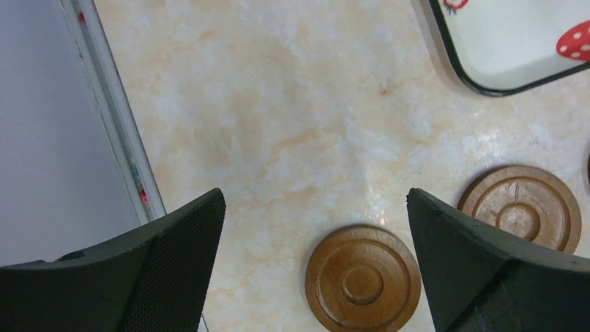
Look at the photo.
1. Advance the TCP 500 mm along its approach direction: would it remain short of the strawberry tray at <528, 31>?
no
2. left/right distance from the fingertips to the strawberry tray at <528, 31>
0.196 m to the right
